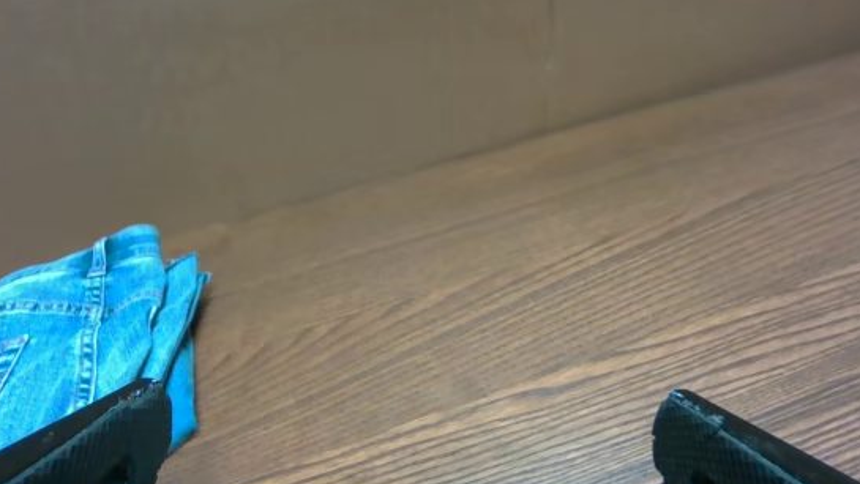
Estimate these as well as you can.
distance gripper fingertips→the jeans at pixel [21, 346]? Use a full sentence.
Measured from the fingertips, the jeans at pixel [21, 346] are 36.9 centimeters away.

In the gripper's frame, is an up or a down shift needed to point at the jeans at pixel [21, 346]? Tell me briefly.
The gripper should go down.

